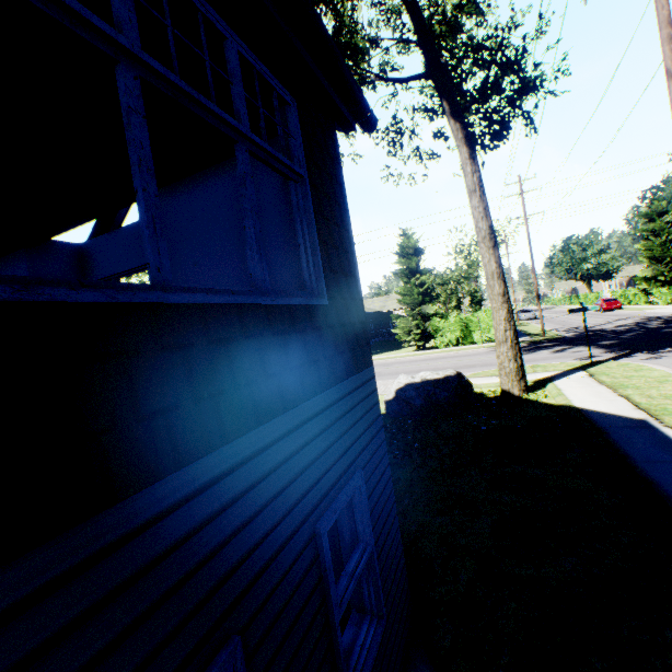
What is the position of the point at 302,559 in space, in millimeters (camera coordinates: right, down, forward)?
(-240, 1586, 2499)

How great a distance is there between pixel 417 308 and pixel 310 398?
2906 centimetres

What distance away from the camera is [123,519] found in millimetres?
1383

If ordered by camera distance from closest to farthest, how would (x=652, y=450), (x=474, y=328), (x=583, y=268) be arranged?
(x=652, y=450) → (x=474, y=328) → (x=583, y=268)

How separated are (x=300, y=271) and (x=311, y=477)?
280 cm

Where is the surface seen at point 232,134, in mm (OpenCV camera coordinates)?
(-748, -1456, 2494)

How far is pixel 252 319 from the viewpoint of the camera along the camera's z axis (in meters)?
2.34

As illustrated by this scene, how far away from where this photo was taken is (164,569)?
1519 mm

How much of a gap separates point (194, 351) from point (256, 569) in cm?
133

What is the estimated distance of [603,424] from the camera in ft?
25.4

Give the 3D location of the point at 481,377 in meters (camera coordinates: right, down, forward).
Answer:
(6.09, 1.71, 14.89)

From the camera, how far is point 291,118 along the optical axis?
3.39 metres

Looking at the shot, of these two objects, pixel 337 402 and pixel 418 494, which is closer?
pixel 337 402

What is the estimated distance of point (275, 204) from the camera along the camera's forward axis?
189 inches

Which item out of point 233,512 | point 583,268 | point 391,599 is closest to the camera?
point 233,512

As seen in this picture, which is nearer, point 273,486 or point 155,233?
point 155,233

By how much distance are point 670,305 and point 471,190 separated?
1485 inches

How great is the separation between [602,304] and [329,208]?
49615 mm

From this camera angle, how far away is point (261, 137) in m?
4.61

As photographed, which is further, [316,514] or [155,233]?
[316,514]

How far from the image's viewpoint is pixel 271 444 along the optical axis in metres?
2.35

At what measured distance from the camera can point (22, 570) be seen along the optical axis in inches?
42.5

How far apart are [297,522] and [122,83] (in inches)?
111
